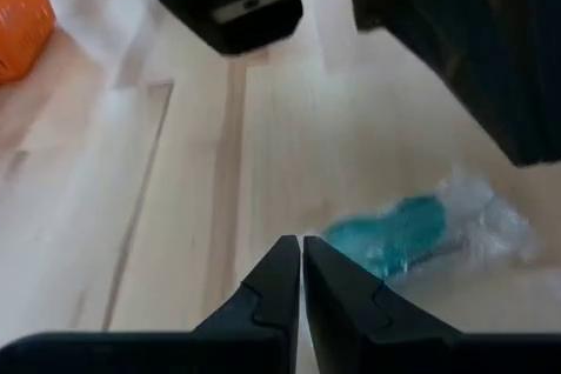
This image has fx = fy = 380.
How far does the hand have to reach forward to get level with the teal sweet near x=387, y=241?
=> Approximately 13 millimetres
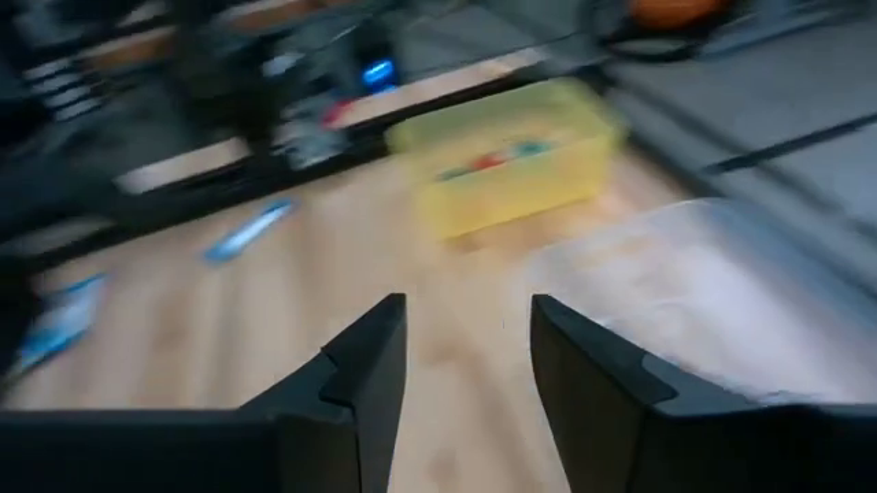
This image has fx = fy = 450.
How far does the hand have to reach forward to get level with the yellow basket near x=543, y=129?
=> Approximately 412 millimetres
